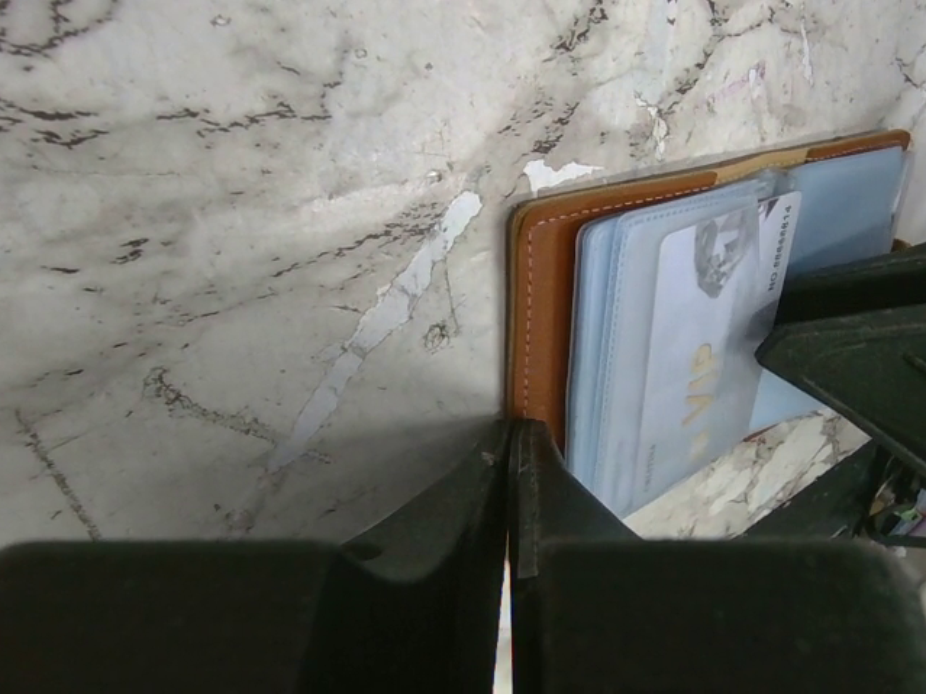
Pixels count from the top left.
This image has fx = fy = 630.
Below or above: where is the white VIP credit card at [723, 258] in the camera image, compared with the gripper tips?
above
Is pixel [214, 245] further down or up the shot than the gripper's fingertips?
up
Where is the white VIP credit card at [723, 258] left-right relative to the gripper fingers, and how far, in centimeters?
5.3 cm right
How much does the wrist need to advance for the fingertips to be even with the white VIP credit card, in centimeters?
3.9 cm
